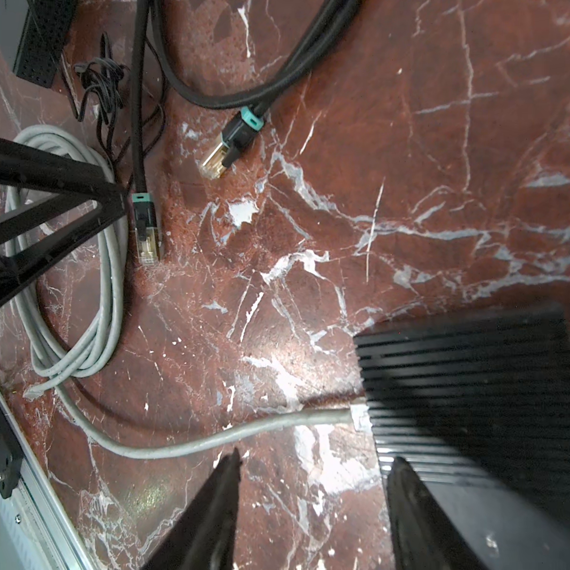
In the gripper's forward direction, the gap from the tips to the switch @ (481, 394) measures 1.4 centimeters.
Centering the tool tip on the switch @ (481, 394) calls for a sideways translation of 5.6 centimeters right.
